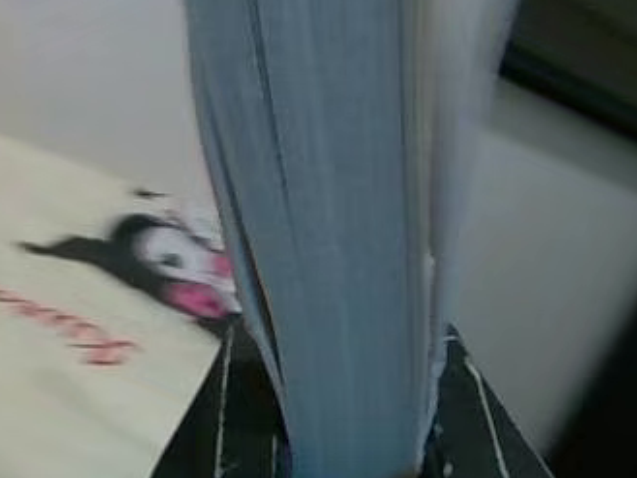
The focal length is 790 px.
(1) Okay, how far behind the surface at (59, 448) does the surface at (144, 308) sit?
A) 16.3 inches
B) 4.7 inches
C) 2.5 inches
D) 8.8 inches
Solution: D
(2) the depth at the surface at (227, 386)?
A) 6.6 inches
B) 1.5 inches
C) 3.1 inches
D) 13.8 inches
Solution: C
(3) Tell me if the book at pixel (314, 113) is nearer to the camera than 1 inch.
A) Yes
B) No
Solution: B
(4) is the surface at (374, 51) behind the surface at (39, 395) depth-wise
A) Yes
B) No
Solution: B
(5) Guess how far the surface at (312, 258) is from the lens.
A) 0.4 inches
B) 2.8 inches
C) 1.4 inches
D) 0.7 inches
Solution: B
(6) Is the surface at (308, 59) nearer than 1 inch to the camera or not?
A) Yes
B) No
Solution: B
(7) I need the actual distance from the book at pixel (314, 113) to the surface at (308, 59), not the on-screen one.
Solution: 0.2 inches
